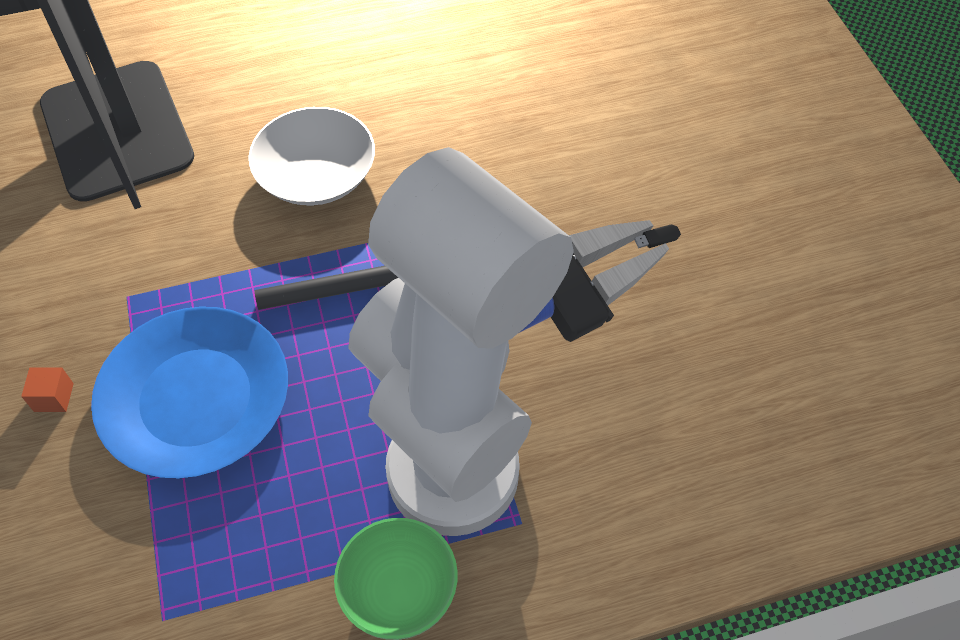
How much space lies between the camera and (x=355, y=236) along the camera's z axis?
128.1cm

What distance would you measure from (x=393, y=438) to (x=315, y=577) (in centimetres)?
18.8

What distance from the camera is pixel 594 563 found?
105.1cm

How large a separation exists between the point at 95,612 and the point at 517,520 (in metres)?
0.444

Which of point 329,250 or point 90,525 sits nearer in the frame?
point 90,525

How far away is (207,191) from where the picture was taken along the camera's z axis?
1.321m

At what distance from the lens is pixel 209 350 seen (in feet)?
3.890

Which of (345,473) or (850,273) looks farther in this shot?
(850,273)

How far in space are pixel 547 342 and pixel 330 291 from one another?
0.269 metres

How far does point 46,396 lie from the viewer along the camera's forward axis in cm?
111.6

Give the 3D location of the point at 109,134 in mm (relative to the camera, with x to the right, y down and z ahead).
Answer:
(-390, -195, 1054)

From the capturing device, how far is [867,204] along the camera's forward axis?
1307 millimetres

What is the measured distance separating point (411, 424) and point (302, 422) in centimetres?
23.5

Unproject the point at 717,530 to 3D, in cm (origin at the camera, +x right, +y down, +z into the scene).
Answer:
(25.4, 22.5, 107.0)

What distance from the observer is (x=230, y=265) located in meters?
1.257

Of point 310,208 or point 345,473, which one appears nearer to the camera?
point 345,473

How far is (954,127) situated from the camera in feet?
8.157
